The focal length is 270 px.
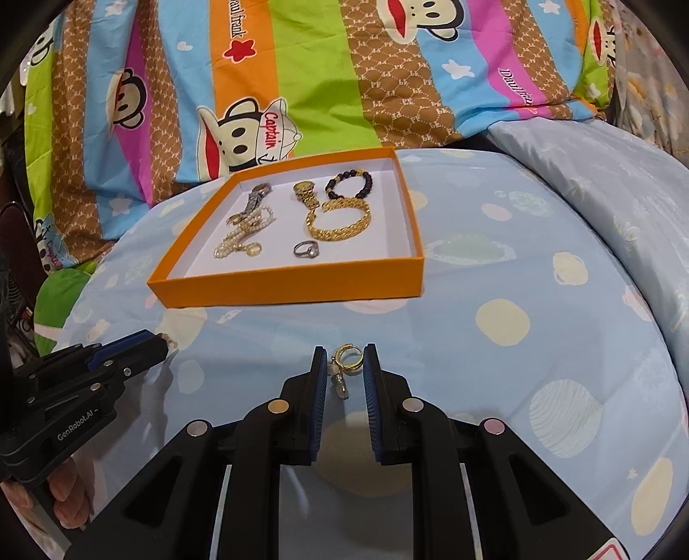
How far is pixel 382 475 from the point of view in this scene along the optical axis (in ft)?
0.319

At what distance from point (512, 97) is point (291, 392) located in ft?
1.891

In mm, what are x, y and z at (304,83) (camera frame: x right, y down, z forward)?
(-76, -374, 375)

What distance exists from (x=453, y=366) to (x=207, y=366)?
0.147m

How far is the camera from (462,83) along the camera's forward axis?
0.352m

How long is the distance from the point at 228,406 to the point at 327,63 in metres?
0.534

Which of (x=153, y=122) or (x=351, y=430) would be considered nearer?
(x=351, y=430)

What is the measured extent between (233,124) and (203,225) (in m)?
0.287

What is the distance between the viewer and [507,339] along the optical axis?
0.130 meters

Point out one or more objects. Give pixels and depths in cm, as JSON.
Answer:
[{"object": "gold dangly earring", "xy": [347, 362], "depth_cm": 13.7}]

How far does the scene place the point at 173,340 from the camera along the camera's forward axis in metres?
0.169

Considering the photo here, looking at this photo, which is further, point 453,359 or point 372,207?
point 372,207

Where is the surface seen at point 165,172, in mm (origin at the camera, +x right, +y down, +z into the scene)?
(-393, -255, 441)

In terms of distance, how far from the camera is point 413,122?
363 millimetres

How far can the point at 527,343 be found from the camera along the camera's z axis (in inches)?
4.91

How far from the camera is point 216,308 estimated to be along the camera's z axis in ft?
0.601

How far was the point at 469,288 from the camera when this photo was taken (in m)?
0.159

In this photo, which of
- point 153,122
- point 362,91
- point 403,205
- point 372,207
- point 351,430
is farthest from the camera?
point 153,122
